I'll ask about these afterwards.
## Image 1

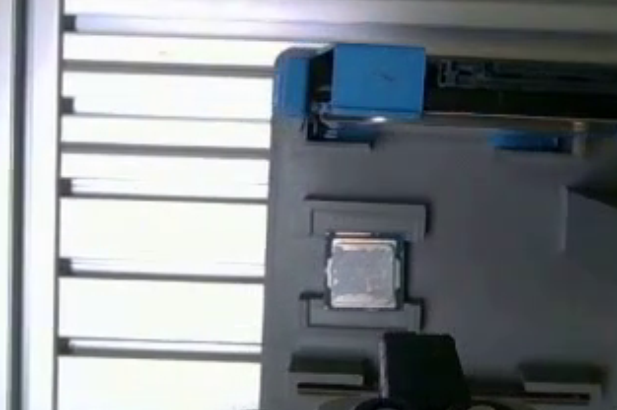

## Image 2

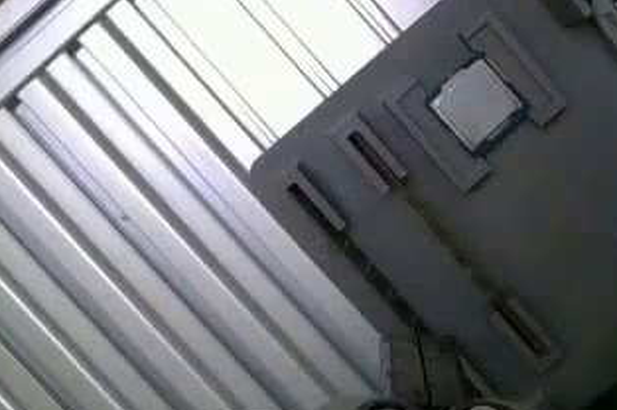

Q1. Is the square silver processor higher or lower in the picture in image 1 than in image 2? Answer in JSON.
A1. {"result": "lower"}

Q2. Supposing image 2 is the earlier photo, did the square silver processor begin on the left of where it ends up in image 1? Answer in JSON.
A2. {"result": "no"}

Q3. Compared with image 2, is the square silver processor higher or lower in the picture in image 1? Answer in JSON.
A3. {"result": "lower"}

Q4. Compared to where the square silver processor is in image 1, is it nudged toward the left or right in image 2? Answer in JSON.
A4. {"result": "right"}

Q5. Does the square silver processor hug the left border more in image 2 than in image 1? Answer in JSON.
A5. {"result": "no"}

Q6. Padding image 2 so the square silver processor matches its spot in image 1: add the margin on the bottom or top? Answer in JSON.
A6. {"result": "top"}

